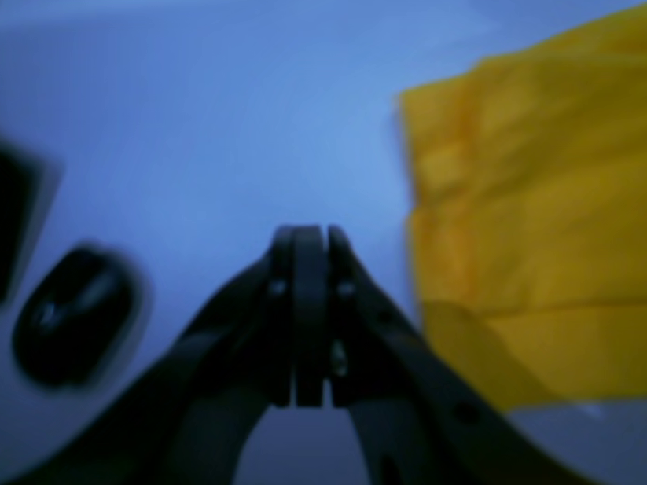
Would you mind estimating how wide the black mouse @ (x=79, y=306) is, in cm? 6.0 centimeters or so.
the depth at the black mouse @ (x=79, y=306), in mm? Approximately 270 millimeters.
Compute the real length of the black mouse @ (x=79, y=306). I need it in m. It comes to about 0.094 meters.
